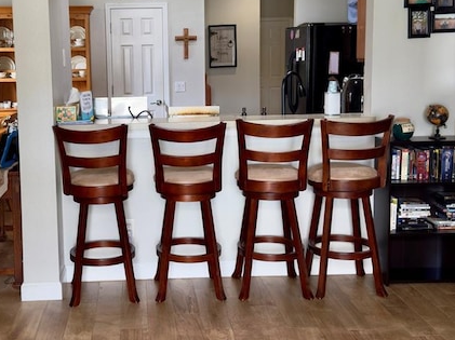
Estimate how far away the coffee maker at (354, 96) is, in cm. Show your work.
Endpoints: (352, 74), (352, 113)
Physical span ≈ 32.2 cm
Span in the image = 113 − 74 = 39 px
Focal length ≈ 810 px
Distance = focal length × physical span ÷ span in the image = 810 × 32.2 ÷ 39 = 668.8 cm
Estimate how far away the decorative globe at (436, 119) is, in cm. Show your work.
Endpoints: (436, 103), (436, 139)
Physical span ≈ 21.5 cm
Span in the image = 139 − 103 = 36 px
Distance = focal length × physical span ÷ span in the image = 810 × 21.5 ÷ 36 = 483.8 cm
